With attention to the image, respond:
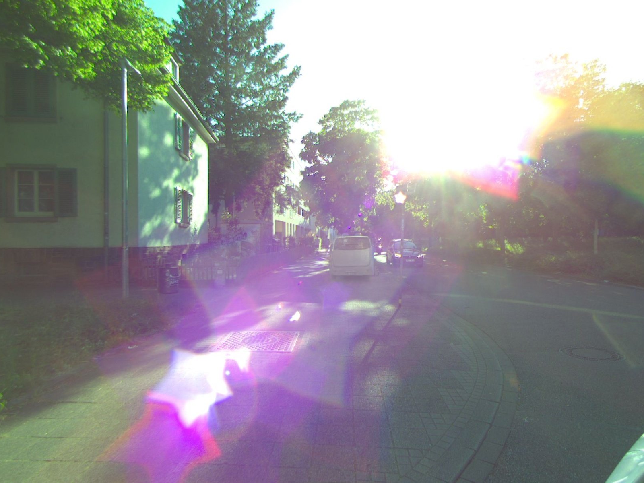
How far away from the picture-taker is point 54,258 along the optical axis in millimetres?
11743

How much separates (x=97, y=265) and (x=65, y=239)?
115 centimetres

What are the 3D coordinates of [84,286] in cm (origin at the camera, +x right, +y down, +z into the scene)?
(-668, 123, 1150)

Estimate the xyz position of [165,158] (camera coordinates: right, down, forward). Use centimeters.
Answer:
(-563, -288, 1455)

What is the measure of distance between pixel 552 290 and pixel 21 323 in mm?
12171

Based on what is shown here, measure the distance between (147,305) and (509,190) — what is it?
22.5 metres

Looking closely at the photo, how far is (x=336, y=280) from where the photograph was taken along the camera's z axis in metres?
13.7

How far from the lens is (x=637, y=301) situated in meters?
9.12

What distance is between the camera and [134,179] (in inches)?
470

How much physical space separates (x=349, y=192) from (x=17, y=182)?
48.6 ft

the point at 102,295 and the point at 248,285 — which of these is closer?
the point at 102,295

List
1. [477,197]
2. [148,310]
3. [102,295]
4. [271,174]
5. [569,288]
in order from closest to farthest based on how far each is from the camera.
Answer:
1. [148,310]
2. [102,295]
3. [569,288]
4. [477,197]
5. [271,174]

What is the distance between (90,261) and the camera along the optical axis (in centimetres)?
1182

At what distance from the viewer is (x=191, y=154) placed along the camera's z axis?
18.0m

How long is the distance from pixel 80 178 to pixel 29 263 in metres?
2.71

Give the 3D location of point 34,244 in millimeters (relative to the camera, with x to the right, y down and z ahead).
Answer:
(-8234, 76, 11719)

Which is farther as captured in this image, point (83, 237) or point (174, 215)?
point (174, 215)

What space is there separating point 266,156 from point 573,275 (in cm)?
2323

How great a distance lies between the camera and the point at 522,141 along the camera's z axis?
2481cm

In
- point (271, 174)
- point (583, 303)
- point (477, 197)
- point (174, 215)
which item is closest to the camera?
point (583, 303)

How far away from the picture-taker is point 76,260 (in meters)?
11.8

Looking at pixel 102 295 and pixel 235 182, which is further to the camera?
pixel 235 182

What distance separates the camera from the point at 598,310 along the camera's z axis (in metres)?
8.02
